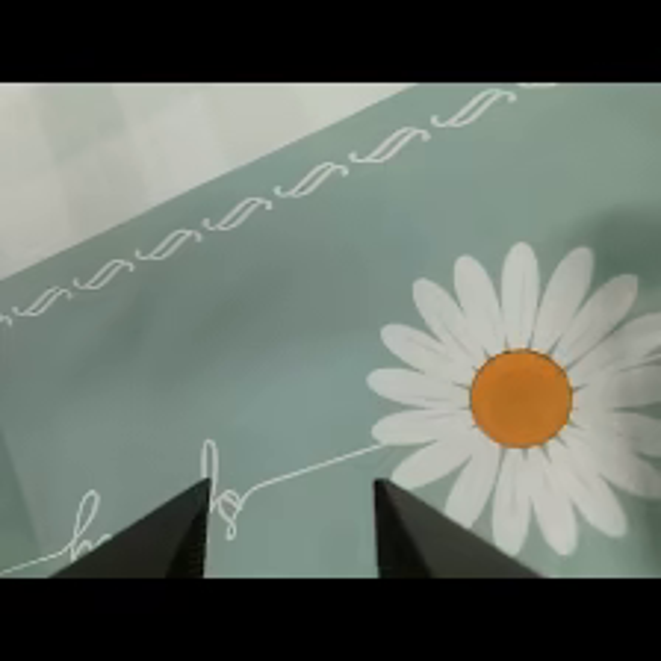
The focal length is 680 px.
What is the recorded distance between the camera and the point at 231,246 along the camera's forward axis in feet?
1.002

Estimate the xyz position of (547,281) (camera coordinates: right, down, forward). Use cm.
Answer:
(10.4, -3.4, 27.0)

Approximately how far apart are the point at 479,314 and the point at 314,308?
0.228 feet

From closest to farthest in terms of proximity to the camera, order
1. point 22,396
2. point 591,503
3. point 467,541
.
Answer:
point 467,541 → point 591,503 → point 22,396

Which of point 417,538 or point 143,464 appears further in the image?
point 143,464

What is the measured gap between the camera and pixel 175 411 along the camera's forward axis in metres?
0.312

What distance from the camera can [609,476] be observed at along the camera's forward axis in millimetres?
265

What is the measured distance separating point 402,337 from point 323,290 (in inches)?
1.58

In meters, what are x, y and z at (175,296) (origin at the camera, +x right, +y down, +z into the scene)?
(-0.051, -0.033, 0.313)

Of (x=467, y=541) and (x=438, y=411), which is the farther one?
(x=438, y=411)

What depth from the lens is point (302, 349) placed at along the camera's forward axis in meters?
0.297

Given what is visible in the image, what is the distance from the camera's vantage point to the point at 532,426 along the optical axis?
272 millimetres

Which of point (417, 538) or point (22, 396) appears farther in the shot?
point (22, 396)

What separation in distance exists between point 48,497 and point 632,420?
0.860 ft

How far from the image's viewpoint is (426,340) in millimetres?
283

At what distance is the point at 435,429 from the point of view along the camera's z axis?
11.11 inches

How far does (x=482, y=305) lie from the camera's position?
0.277 meters

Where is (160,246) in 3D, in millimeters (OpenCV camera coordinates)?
(-59, -56, 315)

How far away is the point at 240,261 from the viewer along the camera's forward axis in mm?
304

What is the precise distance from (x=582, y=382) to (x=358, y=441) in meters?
0.093

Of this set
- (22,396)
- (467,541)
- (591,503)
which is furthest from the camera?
(22,396)

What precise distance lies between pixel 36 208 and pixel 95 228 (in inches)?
1.36
